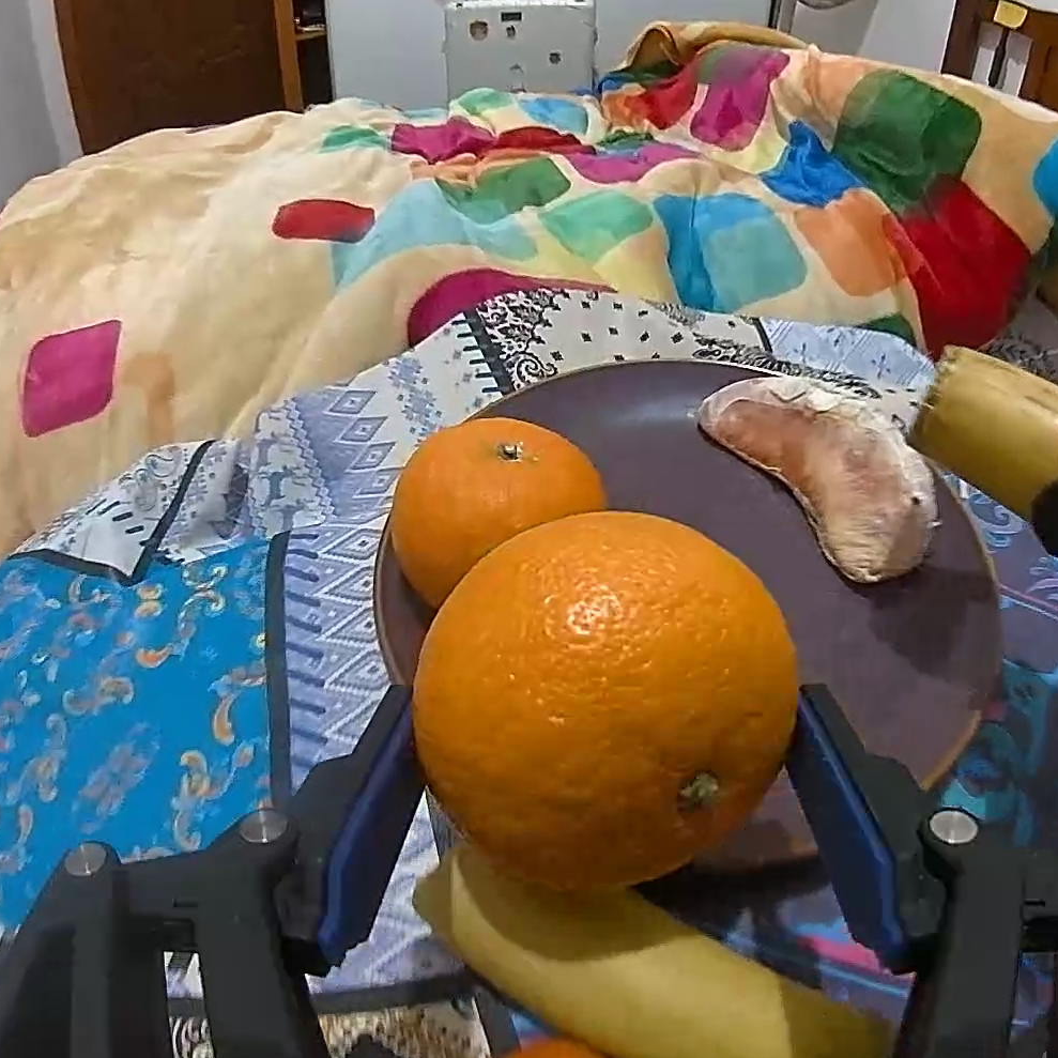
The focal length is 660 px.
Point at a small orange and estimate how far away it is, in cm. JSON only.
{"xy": [480, 481], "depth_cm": 16.8}
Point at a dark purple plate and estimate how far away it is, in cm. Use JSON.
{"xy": [908, 656], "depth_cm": 18.3}
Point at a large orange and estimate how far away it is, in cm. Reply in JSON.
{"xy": [606, 685], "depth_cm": 8.4}
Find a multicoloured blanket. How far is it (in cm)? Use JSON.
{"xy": [171, 284], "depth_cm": 37.4}
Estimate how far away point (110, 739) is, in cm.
16.1
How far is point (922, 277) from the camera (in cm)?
48.0
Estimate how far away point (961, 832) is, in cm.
6.9
